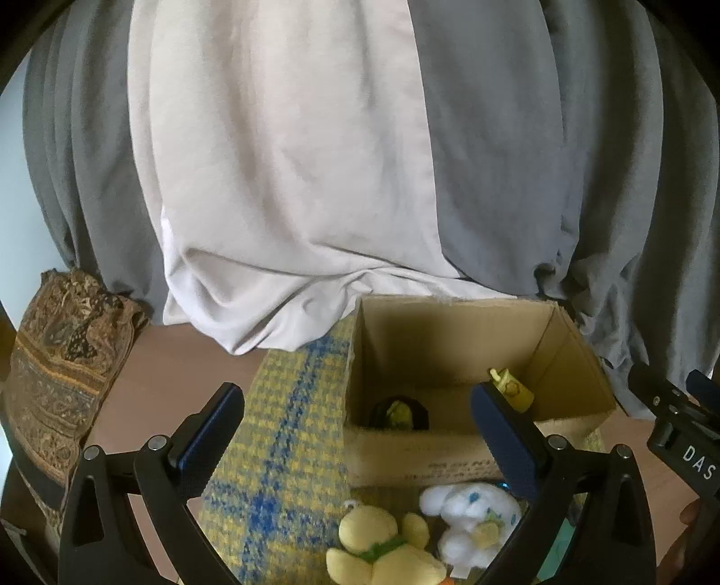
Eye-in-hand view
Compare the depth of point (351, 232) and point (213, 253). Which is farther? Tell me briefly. Point (351, 232) sits farther back.
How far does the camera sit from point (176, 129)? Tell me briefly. Estimated at 8 inches.
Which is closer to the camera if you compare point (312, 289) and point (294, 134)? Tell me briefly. Closer: point (294, 134)
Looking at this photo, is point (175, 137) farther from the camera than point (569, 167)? Nope
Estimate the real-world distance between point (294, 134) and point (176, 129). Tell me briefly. approx 6 inches
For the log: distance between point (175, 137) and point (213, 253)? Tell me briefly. It comes to 6 inches.
